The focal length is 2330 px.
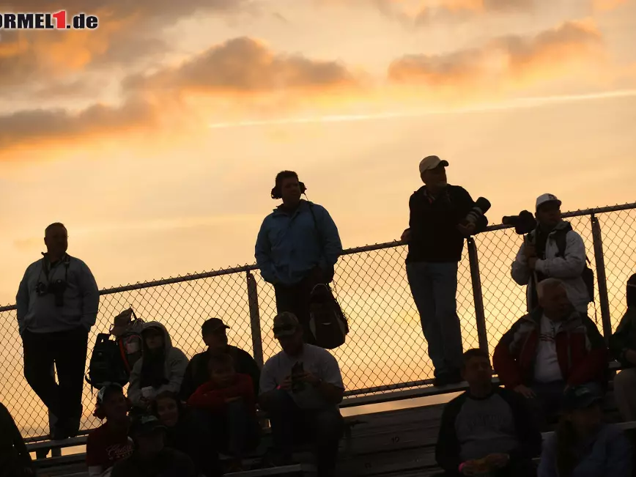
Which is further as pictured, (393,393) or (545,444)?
(393,393)

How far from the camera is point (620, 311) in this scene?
20.1 meters

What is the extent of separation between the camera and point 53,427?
21.7 metres

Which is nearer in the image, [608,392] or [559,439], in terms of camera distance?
[559,439]

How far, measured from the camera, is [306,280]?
19578 mm

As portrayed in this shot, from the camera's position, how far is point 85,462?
20849mm

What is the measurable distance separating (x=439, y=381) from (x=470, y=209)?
146 centimetres

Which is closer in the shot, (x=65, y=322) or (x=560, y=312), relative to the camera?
(x=560, y=312)

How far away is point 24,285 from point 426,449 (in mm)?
4810

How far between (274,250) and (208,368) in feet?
6.20

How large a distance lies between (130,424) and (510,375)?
9.32 feet

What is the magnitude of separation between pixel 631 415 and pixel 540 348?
2.90 ft

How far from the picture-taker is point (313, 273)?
19.6 metres

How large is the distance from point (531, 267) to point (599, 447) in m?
4.47

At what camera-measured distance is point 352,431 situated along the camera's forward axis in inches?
791

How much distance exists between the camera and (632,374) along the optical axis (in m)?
16.9

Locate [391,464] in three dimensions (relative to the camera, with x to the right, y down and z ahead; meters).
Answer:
(0.58, 1.77, 18.26)

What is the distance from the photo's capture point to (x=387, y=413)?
2083 cm

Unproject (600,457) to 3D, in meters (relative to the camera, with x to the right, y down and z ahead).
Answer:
(1.75, 1.36, 14.43)

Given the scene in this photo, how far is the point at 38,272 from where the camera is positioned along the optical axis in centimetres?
2135

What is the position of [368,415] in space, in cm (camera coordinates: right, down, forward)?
(45, 158, 2073)
